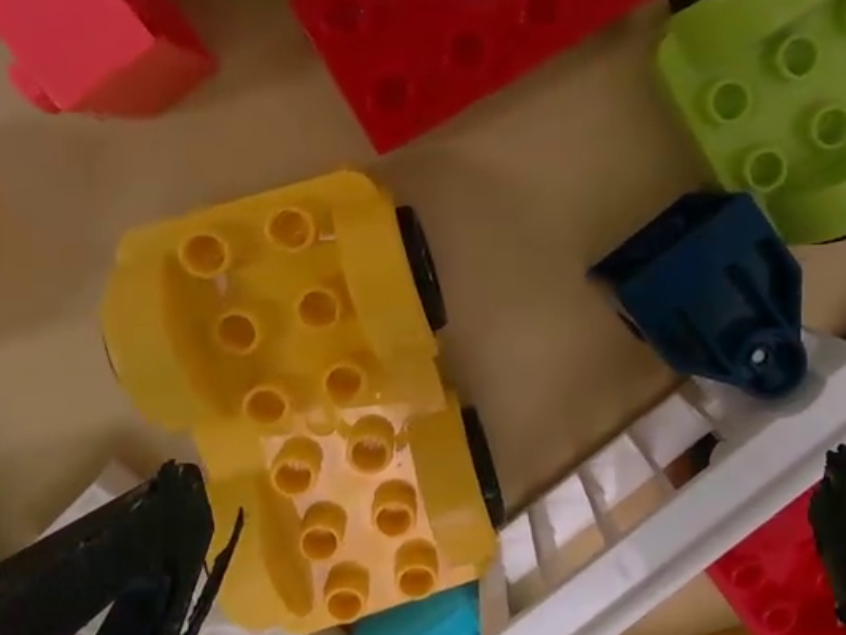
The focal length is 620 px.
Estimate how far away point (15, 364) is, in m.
0.141
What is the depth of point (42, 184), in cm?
13.4
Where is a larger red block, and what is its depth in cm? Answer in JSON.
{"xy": [421, 29], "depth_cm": 11.9}
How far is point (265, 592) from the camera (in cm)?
12.7
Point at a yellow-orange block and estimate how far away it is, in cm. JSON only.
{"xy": [265, 327], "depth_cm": 12.5}
